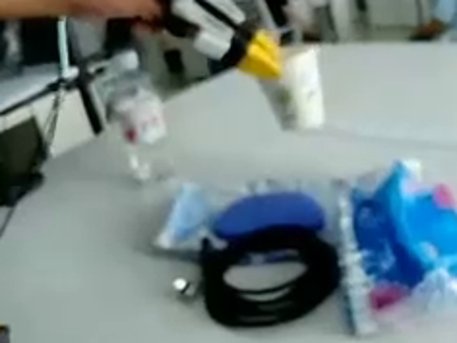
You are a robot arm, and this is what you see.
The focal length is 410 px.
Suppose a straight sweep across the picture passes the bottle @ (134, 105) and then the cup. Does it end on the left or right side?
Right.
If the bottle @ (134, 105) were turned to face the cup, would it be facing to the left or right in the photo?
Right.
